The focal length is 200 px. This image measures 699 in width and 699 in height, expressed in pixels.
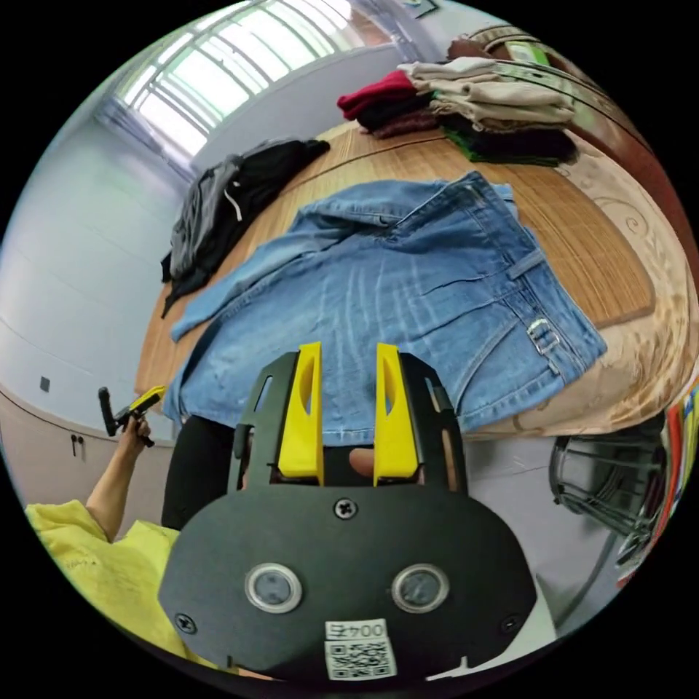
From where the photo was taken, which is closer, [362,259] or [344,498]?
[344,498]

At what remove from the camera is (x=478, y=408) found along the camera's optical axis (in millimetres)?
187

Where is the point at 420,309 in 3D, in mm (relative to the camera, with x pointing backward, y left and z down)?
(-238, -85, -56)

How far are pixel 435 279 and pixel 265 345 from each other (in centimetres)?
29.3

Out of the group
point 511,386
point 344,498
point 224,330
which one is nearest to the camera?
point 344,498

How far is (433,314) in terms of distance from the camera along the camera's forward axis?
22.9 cm

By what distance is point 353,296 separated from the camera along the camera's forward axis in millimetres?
288

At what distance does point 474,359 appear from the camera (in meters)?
0.19

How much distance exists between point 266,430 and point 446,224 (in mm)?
312

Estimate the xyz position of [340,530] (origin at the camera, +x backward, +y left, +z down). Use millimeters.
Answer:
(-40, 3, 44)

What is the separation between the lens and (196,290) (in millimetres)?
627

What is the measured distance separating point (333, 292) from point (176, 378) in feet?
1.80

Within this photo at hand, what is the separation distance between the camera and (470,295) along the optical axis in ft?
0.71

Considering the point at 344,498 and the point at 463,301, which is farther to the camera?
the point at 463,301

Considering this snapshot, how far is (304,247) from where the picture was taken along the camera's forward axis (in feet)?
1.17

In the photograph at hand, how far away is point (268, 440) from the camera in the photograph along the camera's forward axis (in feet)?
0.22

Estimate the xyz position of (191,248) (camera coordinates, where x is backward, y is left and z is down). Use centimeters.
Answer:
(-59.4, 63.7, -42.6)

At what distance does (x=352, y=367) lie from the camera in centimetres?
25.2

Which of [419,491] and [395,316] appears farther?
[395,316]

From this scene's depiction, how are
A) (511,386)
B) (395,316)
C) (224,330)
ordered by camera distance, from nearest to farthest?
1. (511,386)
2. (395,316)
3. (224,330)

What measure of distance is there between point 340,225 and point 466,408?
34.8cm

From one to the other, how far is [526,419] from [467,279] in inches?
7.32

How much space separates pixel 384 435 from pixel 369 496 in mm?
25
